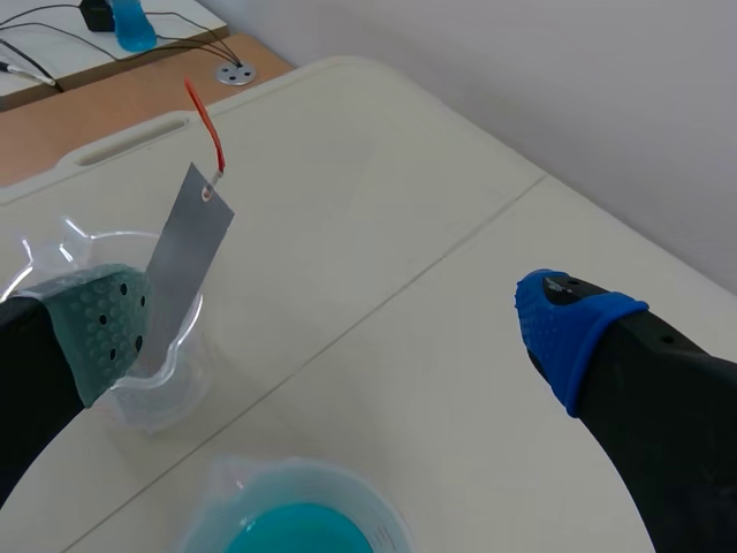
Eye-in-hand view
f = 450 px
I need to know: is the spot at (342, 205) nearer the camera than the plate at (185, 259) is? No
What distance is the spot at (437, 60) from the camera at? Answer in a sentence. The spot at (437, 60) is at a depth of 624 mm.
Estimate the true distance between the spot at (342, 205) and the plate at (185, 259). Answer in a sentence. Going straight from the spot at (342, 205) to the plate at (185, 259) covers 190 mm.
